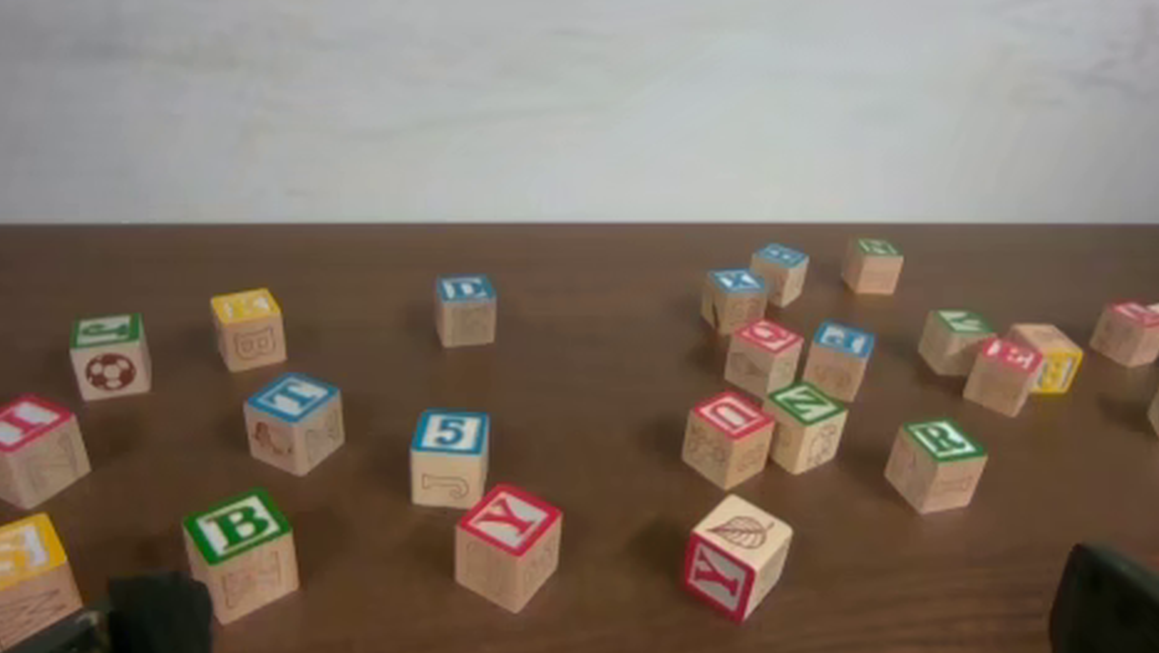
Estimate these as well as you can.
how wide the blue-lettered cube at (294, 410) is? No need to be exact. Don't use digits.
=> four centimetres
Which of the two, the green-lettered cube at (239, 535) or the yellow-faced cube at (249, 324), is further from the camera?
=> the yellow-faced cube
